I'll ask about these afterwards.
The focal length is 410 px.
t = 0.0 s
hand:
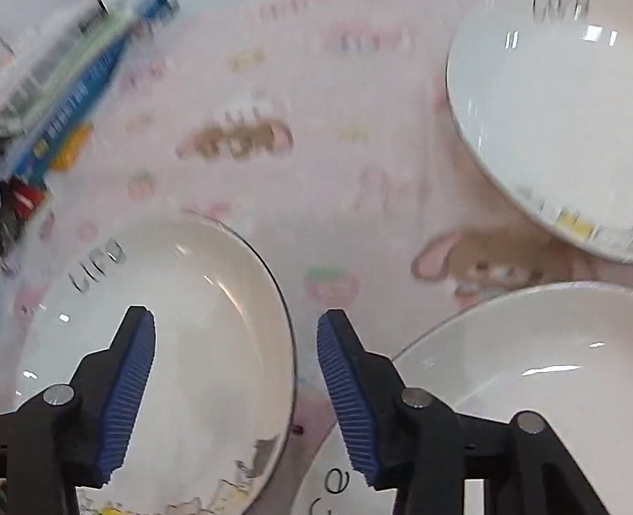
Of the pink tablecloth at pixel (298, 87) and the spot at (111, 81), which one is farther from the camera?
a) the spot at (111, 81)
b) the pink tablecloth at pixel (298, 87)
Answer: a
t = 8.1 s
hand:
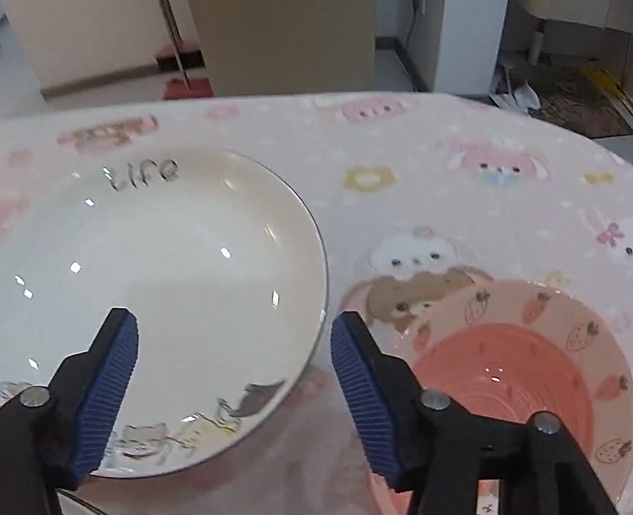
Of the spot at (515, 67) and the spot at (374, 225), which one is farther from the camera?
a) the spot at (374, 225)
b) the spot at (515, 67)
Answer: b
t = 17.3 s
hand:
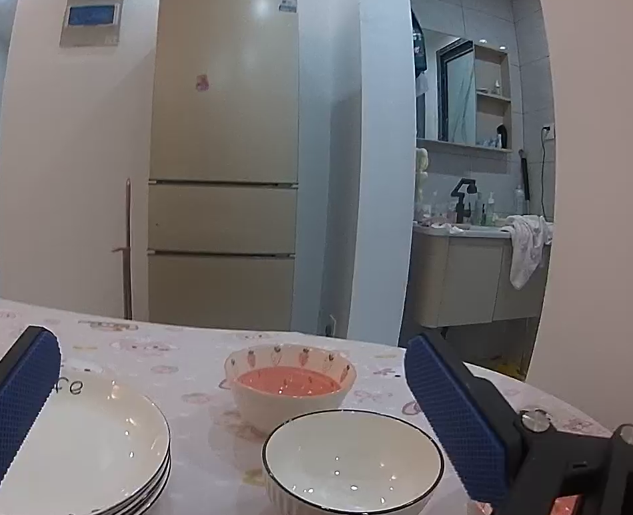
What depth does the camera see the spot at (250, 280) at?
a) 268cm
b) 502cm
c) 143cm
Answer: c
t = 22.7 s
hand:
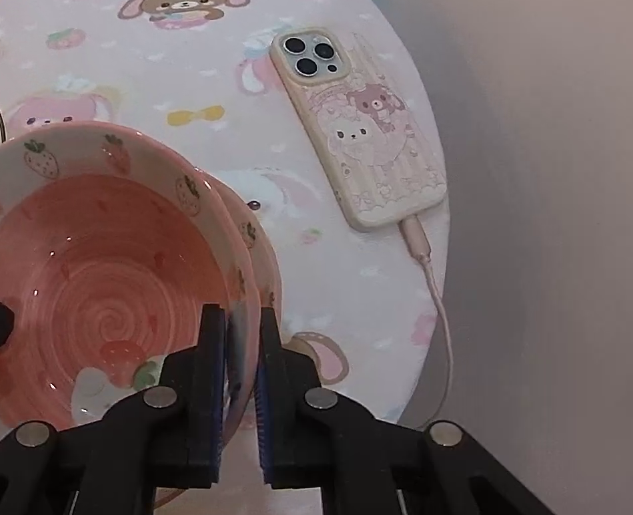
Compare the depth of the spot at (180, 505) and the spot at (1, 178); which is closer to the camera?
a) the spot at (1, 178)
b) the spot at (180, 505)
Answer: a
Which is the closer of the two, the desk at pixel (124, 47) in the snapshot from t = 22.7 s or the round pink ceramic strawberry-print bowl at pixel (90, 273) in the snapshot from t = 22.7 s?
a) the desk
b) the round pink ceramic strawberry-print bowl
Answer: b
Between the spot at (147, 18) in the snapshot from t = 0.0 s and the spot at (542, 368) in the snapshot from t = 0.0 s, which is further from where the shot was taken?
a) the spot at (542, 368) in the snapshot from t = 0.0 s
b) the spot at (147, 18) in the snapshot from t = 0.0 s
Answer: b
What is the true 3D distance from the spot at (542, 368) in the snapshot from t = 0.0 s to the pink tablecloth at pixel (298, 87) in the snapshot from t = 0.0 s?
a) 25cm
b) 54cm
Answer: a
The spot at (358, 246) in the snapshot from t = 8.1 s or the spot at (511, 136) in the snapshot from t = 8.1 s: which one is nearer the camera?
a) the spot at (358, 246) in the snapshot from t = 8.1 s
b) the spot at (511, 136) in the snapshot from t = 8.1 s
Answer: a
